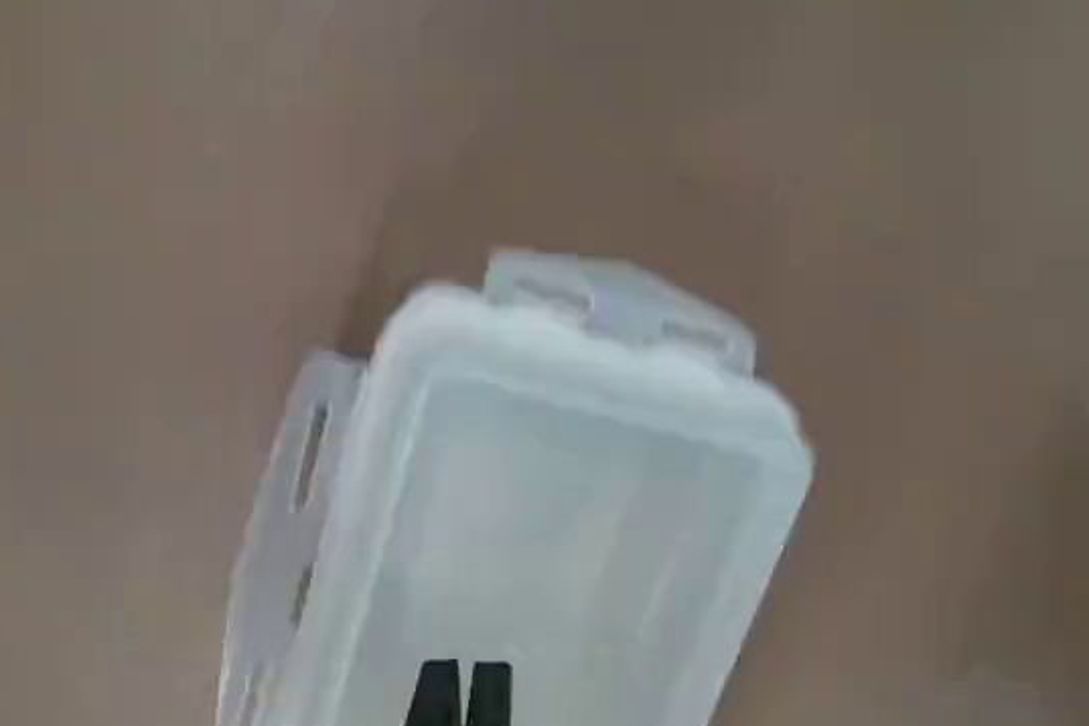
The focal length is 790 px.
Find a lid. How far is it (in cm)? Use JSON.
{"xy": [560, 485], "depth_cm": 38.6}
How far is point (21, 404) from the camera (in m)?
0.341
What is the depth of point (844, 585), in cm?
43.1
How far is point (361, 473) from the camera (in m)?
0.248
